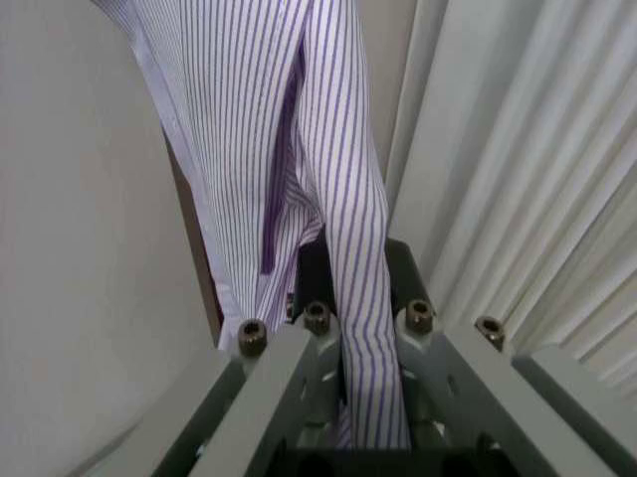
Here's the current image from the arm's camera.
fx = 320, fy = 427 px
Question: Is the gap between the camera and the spot at pixel [220, 186] smaller than 8.6cm? True or false?
Answer: false

Question: Estimate, in the real 3D scene, the distance from the spot at pixel [238, 161] to the spot at pixel [302, 223]. (Unit: centimetres) Roughly is fine.
Answer: 3cm

Question: What distance is the spot at pixel [257, 141] from the camera at (centimetres)? Roughly is fine.
Answer: 12cm

Question: What's the depth to the spot at pixel [302, 223] (centimetres)? Roughly is fine.
Answer: 14cm

